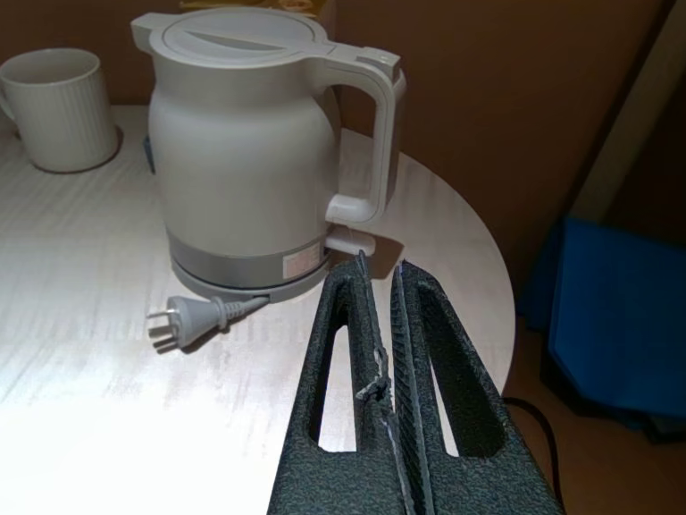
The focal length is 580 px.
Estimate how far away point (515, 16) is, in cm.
64.6
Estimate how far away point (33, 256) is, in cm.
49.1
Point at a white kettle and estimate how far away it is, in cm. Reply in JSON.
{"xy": [250, 65], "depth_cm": 33.3}
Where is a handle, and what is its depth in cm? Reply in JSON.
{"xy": [357, 67], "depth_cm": 34.6}
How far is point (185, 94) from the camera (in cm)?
35.8
